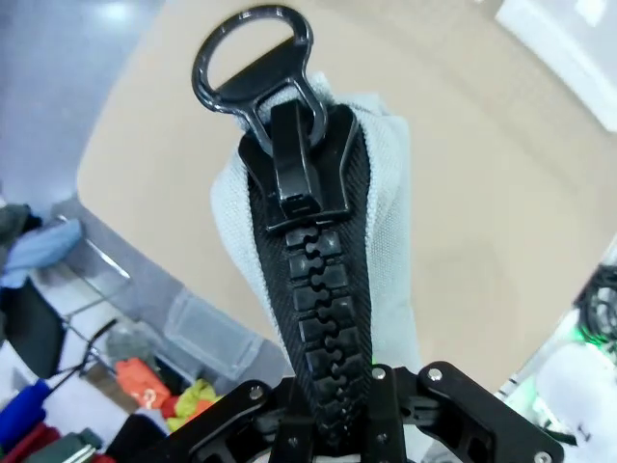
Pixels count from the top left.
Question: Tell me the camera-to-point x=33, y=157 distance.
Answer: 132.1 cm

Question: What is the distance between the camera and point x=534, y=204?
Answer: 32.7 cm

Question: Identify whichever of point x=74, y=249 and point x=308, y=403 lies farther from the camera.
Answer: point x=74, y=249

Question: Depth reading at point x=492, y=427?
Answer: 7.3 cm

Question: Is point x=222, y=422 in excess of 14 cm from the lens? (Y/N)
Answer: N

